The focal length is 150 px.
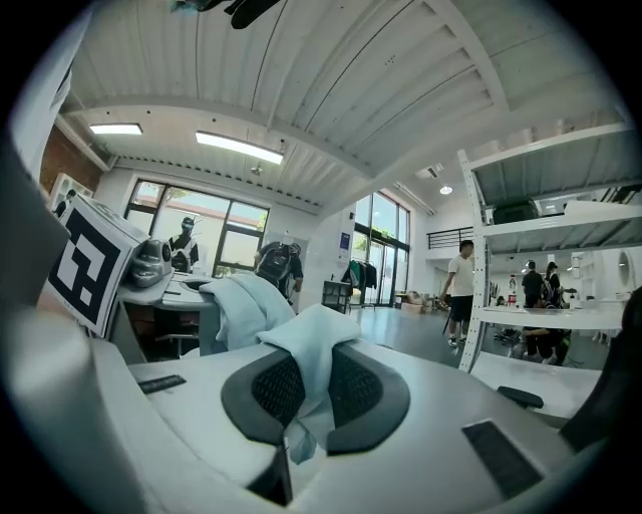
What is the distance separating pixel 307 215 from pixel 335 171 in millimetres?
1513

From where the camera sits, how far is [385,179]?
6.474ft

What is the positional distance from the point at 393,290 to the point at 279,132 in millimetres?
5890

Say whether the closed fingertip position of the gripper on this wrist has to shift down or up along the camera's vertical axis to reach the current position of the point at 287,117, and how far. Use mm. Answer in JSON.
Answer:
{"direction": "up", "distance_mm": 1710}

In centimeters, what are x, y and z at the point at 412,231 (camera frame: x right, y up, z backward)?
(397.2, 104.8, -598.2)

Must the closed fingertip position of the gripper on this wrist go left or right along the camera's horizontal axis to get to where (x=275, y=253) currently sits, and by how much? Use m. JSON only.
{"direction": "left", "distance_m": 0.536}

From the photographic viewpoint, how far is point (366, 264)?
171.47 inches

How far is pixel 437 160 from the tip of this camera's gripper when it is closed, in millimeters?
2209

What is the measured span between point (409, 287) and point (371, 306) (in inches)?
83.30

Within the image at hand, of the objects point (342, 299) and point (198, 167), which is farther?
point (342, 299)

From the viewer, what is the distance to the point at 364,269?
420.4cm

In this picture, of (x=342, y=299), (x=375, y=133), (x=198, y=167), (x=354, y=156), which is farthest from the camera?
(x=342, y=299)

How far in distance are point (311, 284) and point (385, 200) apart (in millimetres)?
4752

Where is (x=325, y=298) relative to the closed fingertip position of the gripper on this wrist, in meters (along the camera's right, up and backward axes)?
(0.090, -1.018, -3.519)

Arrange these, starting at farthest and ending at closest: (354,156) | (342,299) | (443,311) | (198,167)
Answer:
(443,311) > (342,299) > (198,167) > (354,156)

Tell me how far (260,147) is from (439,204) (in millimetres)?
7397

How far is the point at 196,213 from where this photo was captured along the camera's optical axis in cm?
269.7

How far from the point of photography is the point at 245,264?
3193mm

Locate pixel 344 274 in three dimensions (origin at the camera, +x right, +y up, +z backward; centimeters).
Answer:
(61.9, -53.3, -410.0)

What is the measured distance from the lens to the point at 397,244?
18.755 feet

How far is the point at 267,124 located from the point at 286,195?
2.015 metres

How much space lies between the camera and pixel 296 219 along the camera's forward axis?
3543mm

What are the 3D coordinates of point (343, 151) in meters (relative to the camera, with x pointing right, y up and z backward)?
(0.303, 1.476, -1.875)

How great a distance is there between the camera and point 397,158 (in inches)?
68.35

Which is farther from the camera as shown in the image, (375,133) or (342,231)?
(342,231)

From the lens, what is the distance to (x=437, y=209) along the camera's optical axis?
5.720 meters

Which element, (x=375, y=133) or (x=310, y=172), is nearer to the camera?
(x=375, y=133)
